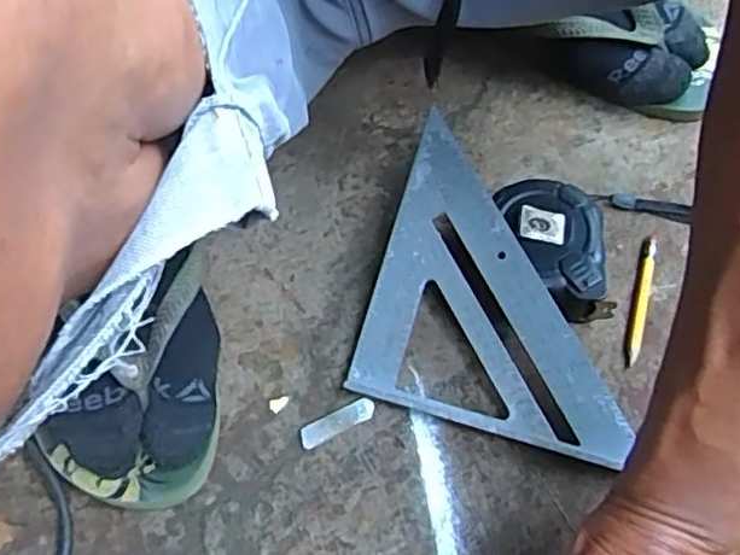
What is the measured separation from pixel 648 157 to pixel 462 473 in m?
0.258

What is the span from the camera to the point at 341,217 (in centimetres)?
49.2

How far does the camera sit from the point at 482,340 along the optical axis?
1.360 feet

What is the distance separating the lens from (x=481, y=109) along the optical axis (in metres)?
0.530

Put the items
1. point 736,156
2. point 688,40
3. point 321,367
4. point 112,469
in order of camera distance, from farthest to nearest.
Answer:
point 688,40
point 321,367
point 112,469
point 736,156

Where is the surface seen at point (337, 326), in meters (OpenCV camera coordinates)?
(-0.020, 0.031, 0.454)

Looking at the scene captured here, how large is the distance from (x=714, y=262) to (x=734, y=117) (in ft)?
0.169

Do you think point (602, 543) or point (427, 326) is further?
point (427, 326)

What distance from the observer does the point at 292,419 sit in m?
0.427

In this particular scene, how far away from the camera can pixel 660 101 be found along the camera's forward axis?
0.492m

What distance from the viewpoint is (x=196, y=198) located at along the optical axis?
0.161 m

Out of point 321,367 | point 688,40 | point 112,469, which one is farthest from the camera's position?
point 688,40

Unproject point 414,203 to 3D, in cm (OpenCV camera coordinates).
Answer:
(2.7, -4.5, 43.9)

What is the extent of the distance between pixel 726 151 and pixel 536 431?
0.678 feet

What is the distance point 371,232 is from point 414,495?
174 millimetres

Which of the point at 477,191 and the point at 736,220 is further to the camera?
the point at 477,191

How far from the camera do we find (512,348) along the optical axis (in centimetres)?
41.3

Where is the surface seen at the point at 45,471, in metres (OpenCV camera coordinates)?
(-0.180, 0.108, 0.411)

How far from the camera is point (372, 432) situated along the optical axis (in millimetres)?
420

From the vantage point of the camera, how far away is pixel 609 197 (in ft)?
1.564

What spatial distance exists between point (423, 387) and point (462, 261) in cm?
7.9

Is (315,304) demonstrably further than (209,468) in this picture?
Yes

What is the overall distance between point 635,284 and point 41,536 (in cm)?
37.7
